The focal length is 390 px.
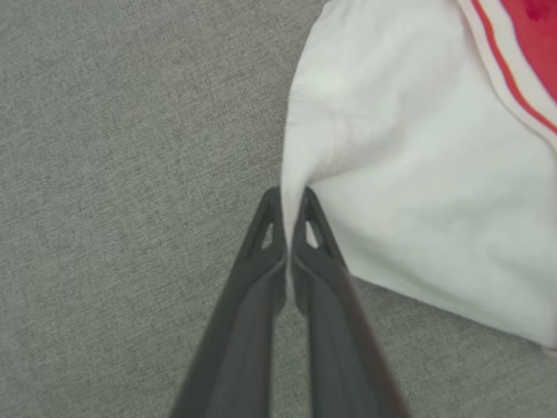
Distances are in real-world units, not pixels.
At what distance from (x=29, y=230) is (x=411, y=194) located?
0.529ft

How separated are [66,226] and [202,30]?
0.106 metres

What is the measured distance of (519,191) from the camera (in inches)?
5.26

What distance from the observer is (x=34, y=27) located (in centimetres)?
18.2

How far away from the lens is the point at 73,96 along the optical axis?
174 mm

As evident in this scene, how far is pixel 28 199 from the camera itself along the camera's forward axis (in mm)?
172

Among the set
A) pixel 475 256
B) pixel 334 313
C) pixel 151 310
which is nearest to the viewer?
pixel 334 313

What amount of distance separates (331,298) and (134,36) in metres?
0.159

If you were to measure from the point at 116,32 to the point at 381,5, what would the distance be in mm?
122

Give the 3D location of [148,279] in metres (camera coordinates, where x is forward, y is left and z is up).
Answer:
(0.160, 0.054, -0.029)

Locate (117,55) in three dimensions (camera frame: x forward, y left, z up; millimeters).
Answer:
(173, 75, 72)

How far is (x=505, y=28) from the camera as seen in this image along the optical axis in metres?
0.144

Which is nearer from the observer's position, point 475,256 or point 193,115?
point 475,256

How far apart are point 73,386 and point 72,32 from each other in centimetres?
16.1

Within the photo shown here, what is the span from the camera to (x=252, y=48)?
0.164 metres

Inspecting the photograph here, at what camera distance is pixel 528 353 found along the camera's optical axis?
0.145 m

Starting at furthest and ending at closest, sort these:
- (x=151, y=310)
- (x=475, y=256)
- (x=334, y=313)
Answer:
(x=151, y=310), (x=475, y=256), (x=334, y=313)

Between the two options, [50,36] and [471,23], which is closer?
[471,23]

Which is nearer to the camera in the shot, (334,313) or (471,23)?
(334,313)

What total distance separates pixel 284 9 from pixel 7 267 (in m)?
0.169

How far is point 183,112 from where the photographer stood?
165mm

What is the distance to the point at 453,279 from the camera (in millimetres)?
131

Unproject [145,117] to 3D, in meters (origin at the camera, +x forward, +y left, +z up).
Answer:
(0.167, 0.059, 0.041)
